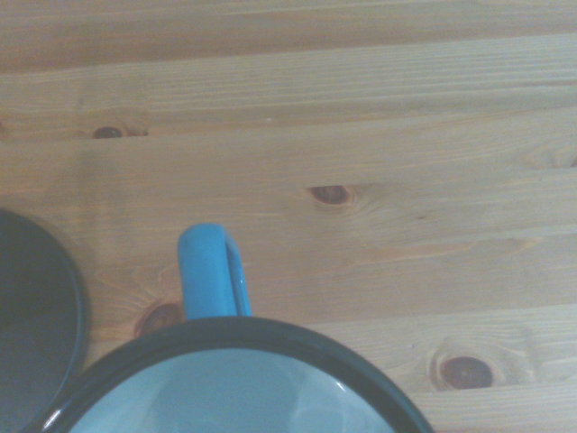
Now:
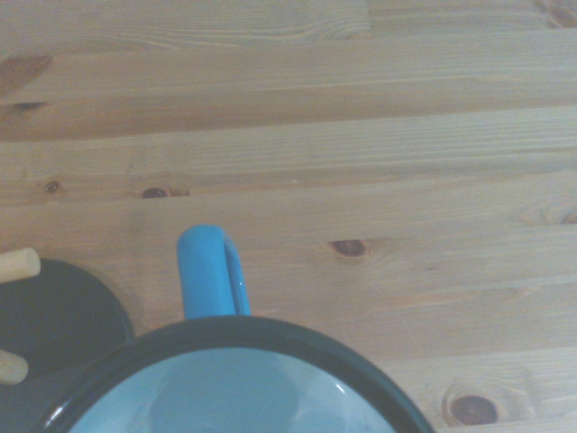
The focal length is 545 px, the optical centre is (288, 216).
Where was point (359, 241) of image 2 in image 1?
[341, 187]
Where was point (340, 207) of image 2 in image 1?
[320, 149]
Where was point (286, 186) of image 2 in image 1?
[259, 124]
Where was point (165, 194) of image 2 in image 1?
[120, 134]
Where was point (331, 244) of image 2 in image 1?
[309, 190]
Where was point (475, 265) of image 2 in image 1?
[472, 213]
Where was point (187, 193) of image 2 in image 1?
[146, 133]
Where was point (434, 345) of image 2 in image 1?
[423, 302]
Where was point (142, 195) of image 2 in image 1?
[94, 135]
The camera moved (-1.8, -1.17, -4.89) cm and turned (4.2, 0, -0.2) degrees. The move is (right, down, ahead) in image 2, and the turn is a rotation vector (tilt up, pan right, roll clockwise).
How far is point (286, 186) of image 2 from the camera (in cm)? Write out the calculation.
In image 1: (259, 124)
Lens distortion: small
Corrected for the turn = (259, 124) rotated by (-4.2, 0, 0.2) degrees = (260, 165)
Shift in x = 260 - 286 = -26 px
Pixels from centre = 260 - 288 = -28 px
Depth = (focal length · move right - pixels from centre · move ahead) / shift = (545 · (-1.8) - (-28) · (-4.89)) / (-26) = (-981 - 136.92) / (-26) = -1117.92 / (-26) = 43.0 cm
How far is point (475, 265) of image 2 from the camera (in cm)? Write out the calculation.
In image 1: (472, 213)
Lens distortion: small
Corrected for the turn = (472, 213) rotated by (-4.2, 0, 0.2) degrees = (472, 254)
Shift in y = 254 - 265 = -11 px
Pixels from centre = 254 - 216 = 38 px
Depth = (focal length · move down - pixels from centre · move ahead) / shift = (545 · (-1.17) - 38 · (-4.89)) / (-11) = (-637.65 - (-185.82)) / (-11) = -451.83 / (-11) = 41.1 cm
